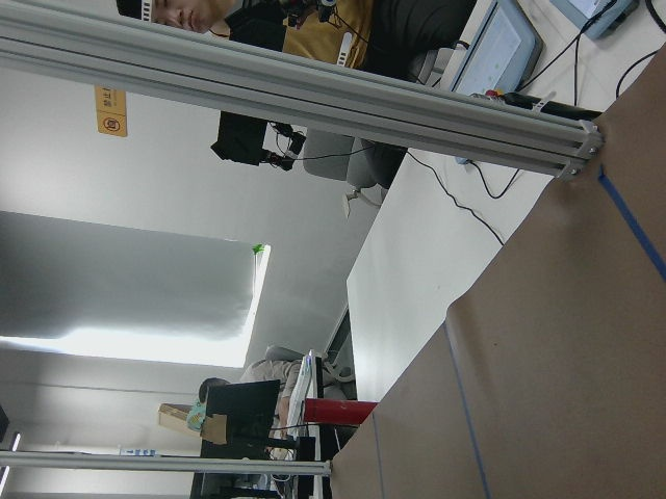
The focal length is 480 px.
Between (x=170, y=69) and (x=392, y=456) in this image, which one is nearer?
(x=170, y=69)

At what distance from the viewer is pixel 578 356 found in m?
0.547

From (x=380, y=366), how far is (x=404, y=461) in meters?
0.475

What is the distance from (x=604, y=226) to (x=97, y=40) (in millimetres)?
543

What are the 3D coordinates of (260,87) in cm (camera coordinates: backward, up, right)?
(-46.5, 15.5, -7.1)

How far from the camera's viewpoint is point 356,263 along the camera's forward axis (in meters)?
1.787

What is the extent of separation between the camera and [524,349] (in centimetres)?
63.7

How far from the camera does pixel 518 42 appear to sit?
2.876 feet

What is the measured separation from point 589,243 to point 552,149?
11.7 centimetres

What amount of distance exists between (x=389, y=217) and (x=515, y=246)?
0.830 meters

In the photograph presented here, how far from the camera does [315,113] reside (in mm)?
486

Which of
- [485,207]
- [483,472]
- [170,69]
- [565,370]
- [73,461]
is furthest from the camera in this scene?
[73,461]

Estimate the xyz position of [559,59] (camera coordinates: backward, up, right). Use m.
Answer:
(-0.802, 0.315, 0.376)

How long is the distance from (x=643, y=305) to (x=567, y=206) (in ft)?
0.529

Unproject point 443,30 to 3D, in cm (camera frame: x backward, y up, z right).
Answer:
(-124.6, 56.4, 28.4)

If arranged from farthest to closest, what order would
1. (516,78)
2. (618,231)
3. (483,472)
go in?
(516,78)
(483,472)
(618,231)

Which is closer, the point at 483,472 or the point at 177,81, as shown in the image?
the point at 177,81

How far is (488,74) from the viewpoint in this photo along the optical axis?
3.185ft

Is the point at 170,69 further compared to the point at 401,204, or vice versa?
the point at 401,204

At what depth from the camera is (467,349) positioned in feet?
2.538

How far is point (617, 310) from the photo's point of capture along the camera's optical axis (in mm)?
500

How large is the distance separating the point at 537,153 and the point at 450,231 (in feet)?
1.865

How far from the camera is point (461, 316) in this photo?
0.799 meters
